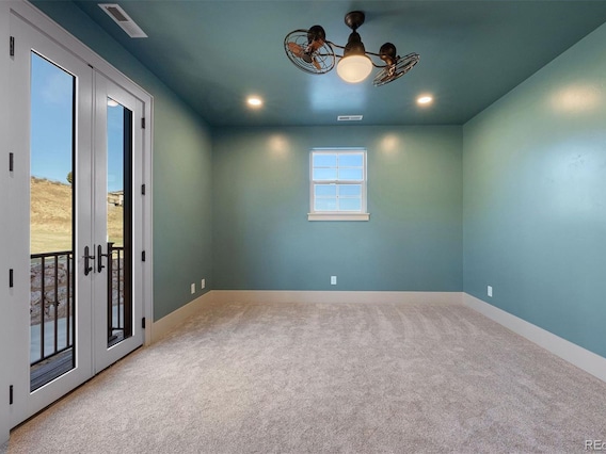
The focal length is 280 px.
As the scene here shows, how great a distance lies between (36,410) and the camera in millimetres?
1813

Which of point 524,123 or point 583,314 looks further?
point 524,123

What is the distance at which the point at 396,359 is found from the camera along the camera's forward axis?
2461 mm

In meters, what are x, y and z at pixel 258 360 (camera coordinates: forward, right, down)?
(2.48, -0.39, 1.20)

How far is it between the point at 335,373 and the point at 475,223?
3068 mm

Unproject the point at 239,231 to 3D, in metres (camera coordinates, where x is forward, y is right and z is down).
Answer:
(4.48, -1.01, 0.08)

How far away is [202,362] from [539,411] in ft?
8.27

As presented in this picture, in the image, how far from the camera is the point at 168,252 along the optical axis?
3.26 m

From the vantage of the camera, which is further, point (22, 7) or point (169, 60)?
point (169, 60)

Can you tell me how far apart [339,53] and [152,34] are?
5.20 feet

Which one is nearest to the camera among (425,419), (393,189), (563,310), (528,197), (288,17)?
(425,419)

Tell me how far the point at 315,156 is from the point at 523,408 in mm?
3799

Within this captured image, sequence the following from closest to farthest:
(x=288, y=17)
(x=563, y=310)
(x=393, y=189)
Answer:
(x=288, y=17)
(x=563, y=310)
(x=393, y=189)

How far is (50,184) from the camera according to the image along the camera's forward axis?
6.41ft

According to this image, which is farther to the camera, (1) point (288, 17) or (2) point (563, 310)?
(2) point (563, 310)

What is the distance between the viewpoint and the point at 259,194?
445 cm

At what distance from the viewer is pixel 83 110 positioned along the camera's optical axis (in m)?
2.15

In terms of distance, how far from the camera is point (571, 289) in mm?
2396

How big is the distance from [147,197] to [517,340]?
4136 millimetres

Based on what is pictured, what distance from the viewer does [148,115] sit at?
2907 mm

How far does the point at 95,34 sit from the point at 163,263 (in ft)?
7.06

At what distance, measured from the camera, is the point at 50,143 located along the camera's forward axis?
76.8 inches

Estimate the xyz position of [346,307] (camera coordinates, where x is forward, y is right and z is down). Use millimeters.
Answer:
(4093, 651, 1201)
